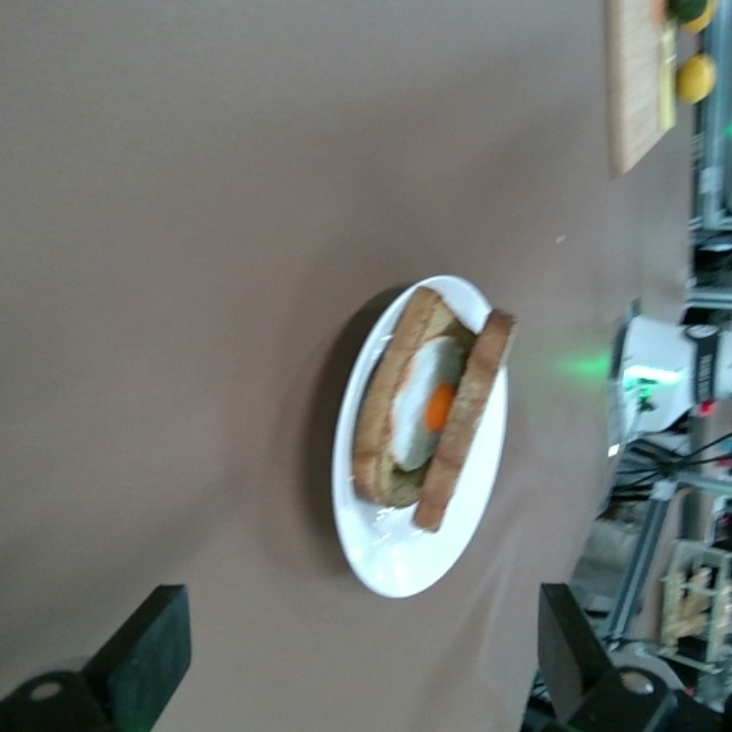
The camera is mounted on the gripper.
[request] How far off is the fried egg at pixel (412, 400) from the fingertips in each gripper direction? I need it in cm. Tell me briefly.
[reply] 1.6 cm right, 2.7 cm up and 20.7 cm forward, relative to the hand.
